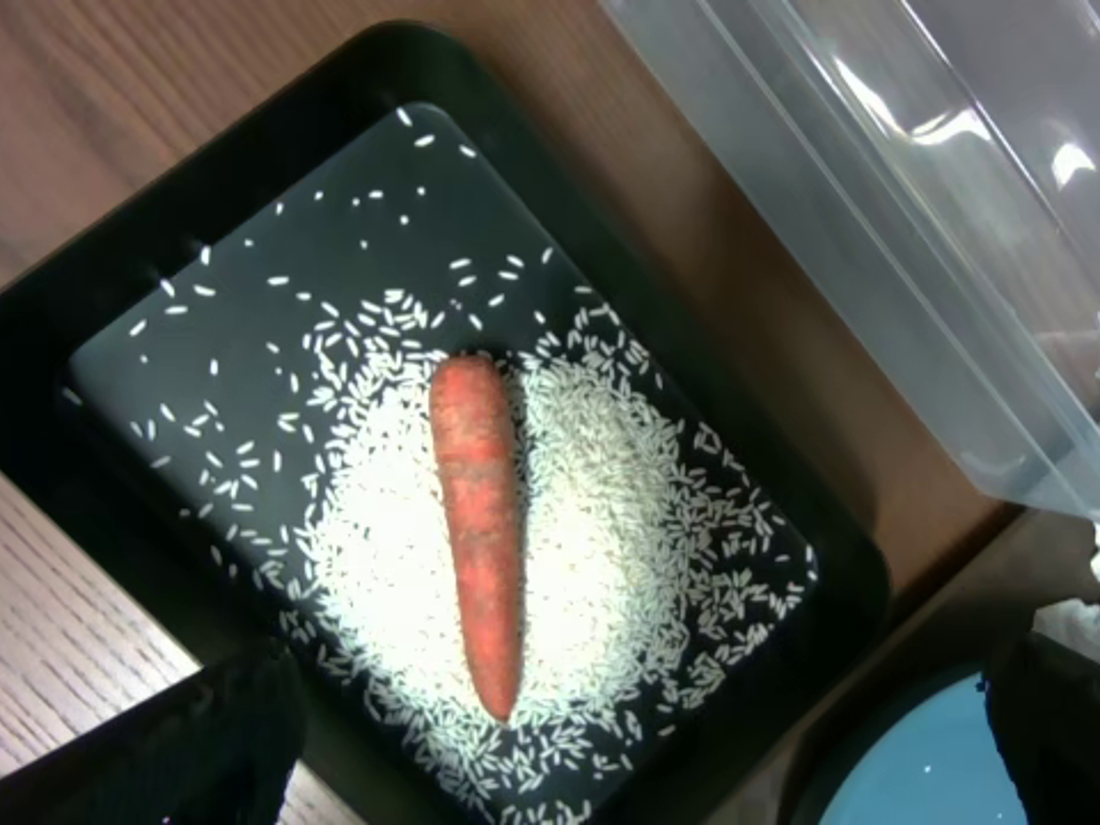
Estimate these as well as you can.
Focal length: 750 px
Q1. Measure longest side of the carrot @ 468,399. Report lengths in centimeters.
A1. 13.1 cm.

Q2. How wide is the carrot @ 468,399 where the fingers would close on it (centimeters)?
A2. 2.4 cm.

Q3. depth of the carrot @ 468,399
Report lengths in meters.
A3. 0.253 m.

